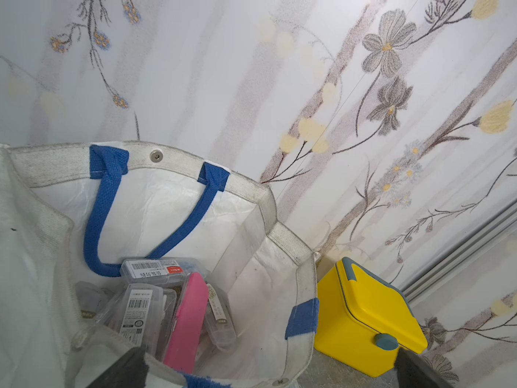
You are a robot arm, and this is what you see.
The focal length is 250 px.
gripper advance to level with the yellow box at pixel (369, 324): 27.4 cm
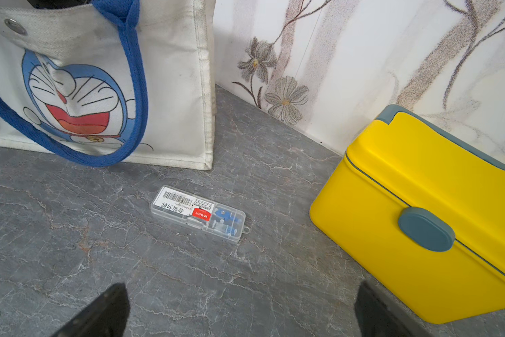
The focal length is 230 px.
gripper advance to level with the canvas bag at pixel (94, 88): 17.8 cm
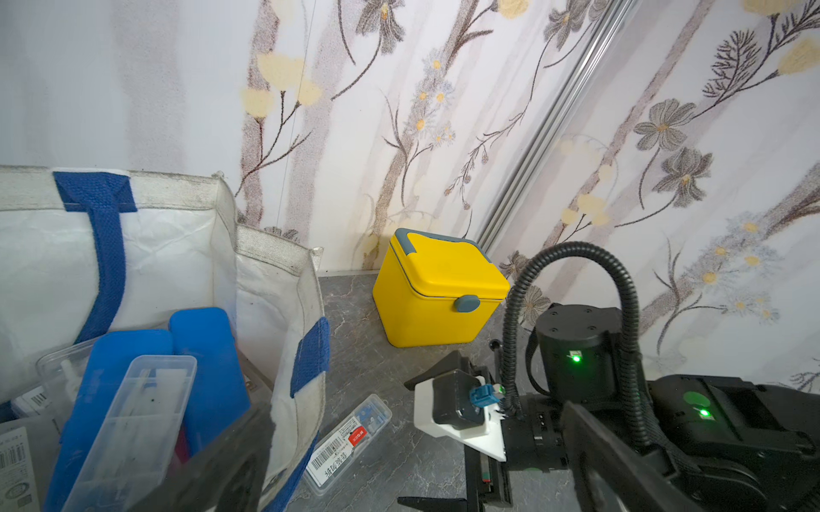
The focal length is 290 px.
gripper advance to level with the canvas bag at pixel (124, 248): 15.6 cm
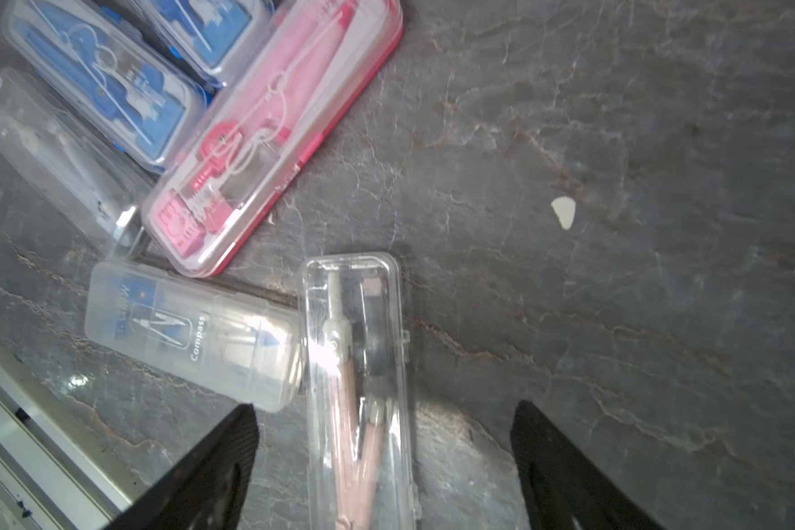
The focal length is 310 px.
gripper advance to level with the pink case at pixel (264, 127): 9.1 cm
